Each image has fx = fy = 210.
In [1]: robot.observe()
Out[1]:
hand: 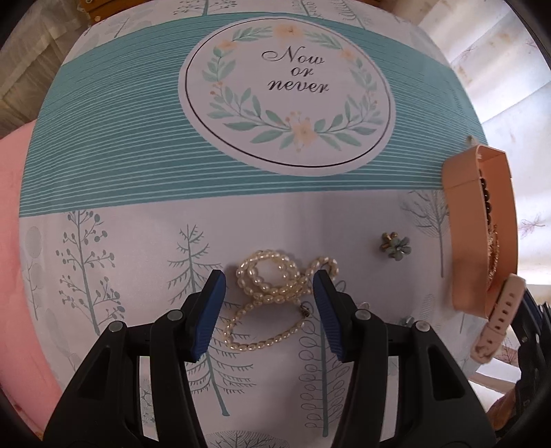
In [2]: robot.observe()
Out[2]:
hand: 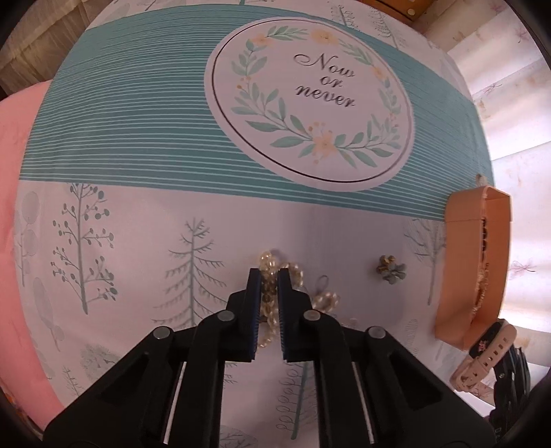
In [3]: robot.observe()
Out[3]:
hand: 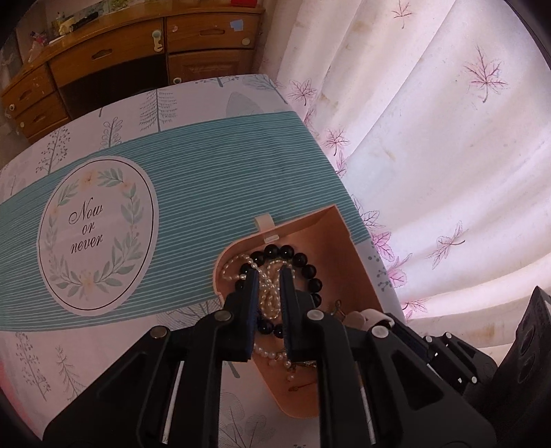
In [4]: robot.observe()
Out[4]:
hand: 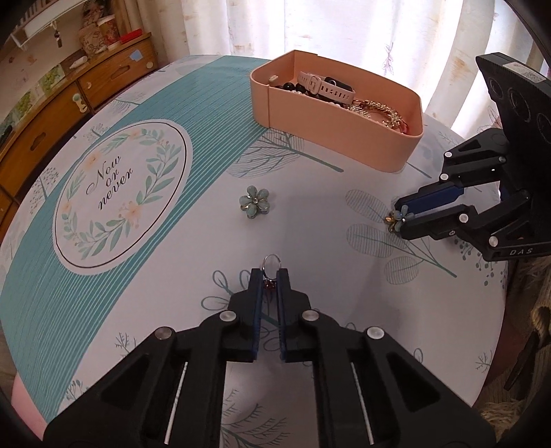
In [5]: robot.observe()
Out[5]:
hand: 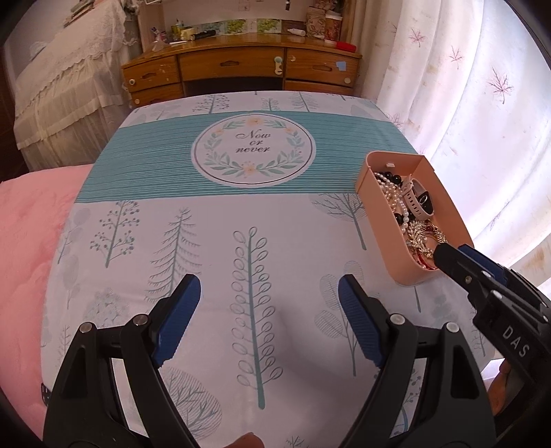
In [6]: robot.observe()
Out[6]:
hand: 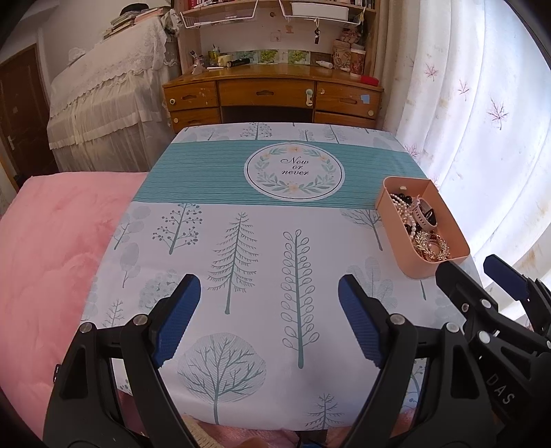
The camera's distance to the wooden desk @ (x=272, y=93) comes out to 92.9 centimeters.
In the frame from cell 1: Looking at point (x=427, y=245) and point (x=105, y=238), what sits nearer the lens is point (x=105, y=238).
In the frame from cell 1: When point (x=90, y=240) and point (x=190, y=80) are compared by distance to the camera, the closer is point (x=90, y=240).
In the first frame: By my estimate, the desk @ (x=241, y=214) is 13.7 centimeters from the camera.
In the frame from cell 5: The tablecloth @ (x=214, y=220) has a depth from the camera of 24.6 centimeters.
